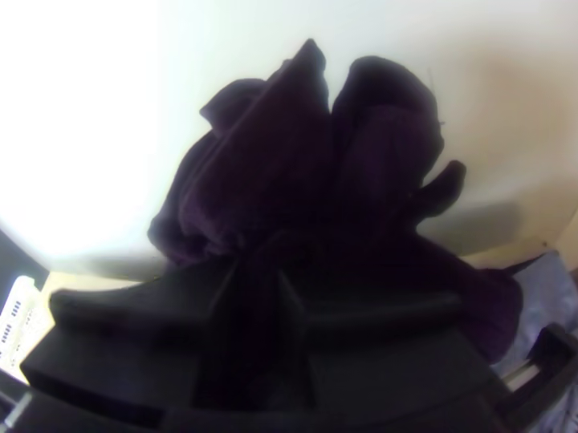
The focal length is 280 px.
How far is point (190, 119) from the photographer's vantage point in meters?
0.321

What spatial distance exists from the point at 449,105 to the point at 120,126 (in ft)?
1.476

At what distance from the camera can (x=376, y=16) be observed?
210 millimetres

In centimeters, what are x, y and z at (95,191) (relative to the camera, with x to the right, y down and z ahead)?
(-38.6, -4.1, 45.5)

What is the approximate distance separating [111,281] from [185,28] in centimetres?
54.8

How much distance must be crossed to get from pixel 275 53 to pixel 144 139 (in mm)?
230

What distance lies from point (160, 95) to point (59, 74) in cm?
18.5

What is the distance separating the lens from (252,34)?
23.4cm

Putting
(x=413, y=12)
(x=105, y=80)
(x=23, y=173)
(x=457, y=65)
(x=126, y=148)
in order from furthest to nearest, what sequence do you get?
1. (x=23, y=173)
2. (x=126, y=148)
3. (x=105, y=80)
4. (x=457, y=65)
5. (x=413, y=12)

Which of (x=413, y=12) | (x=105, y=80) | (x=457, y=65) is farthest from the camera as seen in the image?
(x=105, y=80)

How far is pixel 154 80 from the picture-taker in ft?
0.907

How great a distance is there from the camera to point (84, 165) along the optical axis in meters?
0.401

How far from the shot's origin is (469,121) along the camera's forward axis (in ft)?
0.941

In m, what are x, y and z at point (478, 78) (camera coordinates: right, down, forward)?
(0.233, -0.152, 0.240)

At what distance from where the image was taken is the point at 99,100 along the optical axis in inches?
11.67

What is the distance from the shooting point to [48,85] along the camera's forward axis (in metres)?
0.269

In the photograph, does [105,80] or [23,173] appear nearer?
[105,80]

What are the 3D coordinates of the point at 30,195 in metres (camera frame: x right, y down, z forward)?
(-0.717, -0.033, 0.515)

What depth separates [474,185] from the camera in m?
0.366

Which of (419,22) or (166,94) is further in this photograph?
(166,94)

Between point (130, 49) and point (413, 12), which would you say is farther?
point (130, 49)

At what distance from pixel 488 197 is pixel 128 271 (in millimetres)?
920

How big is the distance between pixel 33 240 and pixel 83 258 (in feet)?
1.182
